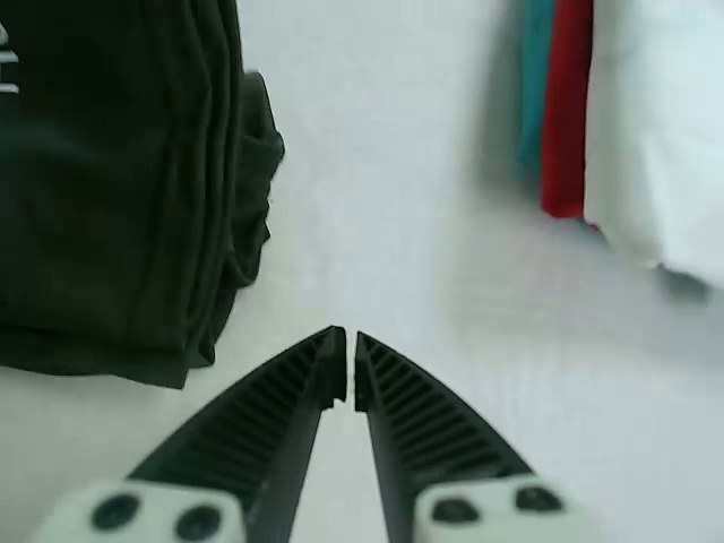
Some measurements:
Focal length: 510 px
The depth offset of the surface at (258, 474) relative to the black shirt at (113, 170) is -10.4 cm.
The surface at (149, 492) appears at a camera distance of 7.4 cm.
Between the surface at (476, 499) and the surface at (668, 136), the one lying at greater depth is the surface at (668, 136).
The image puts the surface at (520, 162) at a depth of 22.0 cm.
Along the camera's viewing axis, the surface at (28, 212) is 18.3 cm out.
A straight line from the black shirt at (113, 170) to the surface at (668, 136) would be 18.9 cm long.
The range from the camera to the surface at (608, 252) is 22.4 cm.
